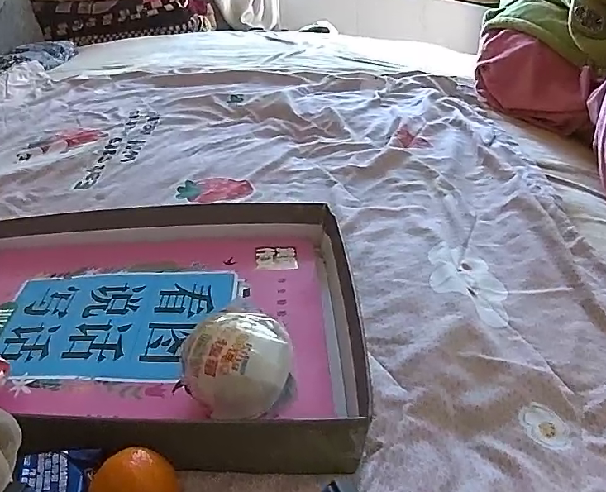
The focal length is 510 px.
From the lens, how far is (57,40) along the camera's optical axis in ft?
5.60

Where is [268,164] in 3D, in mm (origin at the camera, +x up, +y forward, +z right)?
(91, 562, -36)

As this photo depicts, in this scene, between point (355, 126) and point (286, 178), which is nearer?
point (286, 178)

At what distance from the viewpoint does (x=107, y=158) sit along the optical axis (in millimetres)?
572

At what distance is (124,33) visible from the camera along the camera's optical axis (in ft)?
5.75

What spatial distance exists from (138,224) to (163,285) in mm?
80

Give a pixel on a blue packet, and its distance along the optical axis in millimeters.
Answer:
(57, 491), 176 millimeters

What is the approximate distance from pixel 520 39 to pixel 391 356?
82.3cm

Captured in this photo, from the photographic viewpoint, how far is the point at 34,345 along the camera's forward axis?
0.950 feet

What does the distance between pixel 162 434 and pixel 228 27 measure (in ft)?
8.27

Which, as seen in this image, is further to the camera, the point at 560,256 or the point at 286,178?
the point at 286,178

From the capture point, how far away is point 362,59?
4.052 feet

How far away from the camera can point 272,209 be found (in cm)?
40.8

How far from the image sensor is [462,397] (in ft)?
0.90

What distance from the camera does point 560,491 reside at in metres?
0.22

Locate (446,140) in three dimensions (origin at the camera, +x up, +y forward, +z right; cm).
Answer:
(14.5, 65.2, 19.4)

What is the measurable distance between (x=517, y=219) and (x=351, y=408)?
313 mm

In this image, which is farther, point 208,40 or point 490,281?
point 208,40
